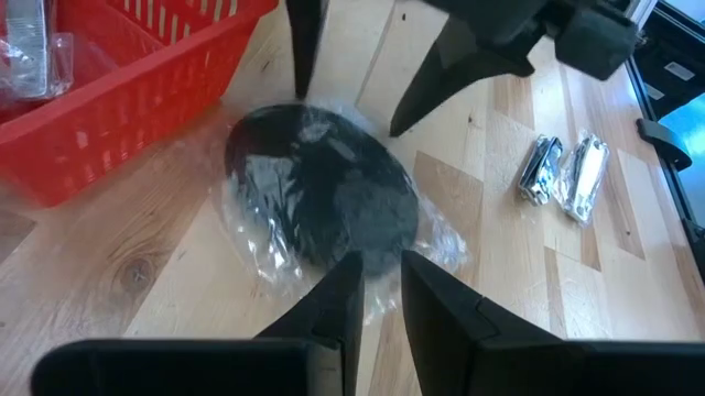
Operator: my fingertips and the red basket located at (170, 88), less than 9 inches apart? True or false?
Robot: True.
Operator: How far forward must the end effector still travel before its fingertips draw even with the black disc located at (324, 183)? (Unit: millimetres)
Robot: 61 millimetres.
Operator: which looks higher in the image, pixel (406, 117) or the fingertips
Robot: Pixel (406, 117).
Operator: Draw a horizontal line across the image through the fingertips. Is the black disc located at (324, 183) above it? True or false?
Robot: True.
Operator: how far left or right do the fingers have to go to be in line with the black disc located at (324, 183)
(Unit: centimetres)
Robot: 2.4 centimetres to the left.
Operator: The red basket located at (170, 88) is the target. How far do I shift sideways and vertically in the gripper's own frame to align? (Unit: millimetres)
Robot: 74 millimetres to the left, then 50 millimetres up.
